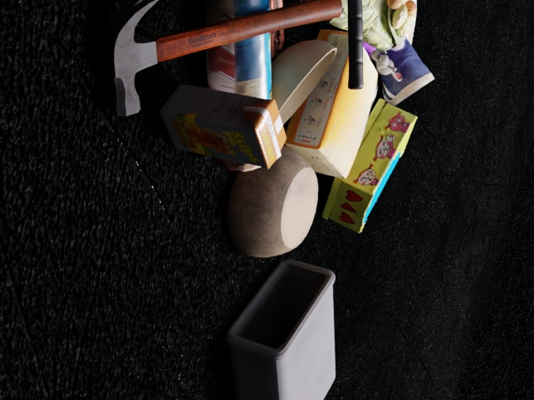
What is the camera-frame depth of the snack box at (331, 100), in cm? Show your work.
Opposite edges: (347, 34), (305, 160)
Real size parallel to the image plane ~ 21.0 cm
Size in pixels = sqrt((347 - 305)**2 + (160 - 34)**2) = 133 px
Focal length ~ 760 px
Depth = focal length * real size / size in pixels = 760 * 21.0 / 133 = 120.0 cm
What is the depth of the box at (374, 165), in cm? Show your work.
Opposite edges: (399, 107), (338, 223)
Real size parallel to the image plane ~ 23.3 cm
Size in pixels = sqrt((399 - 338)**2 + (223 - 107)**2) = 131 px
Depth = focal length * real size / size in pixels = 760 * 23.3 / 131 = 135.2 cm
